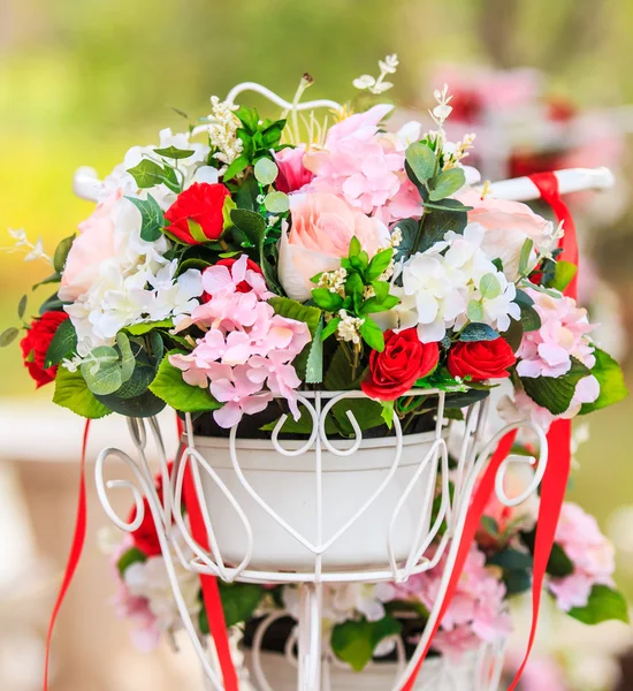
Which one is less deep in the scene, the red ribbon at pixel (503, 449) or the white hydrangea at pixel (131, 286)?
the white hydrangea
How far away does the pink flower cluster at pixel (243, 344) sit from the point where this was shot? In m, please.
1.12 meters
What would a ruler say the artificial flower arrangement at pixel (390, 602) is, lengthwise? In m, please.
0.49 meters
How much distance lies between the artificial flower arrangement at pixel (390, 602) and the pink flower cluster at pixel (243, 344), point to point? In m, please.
0.46 meters
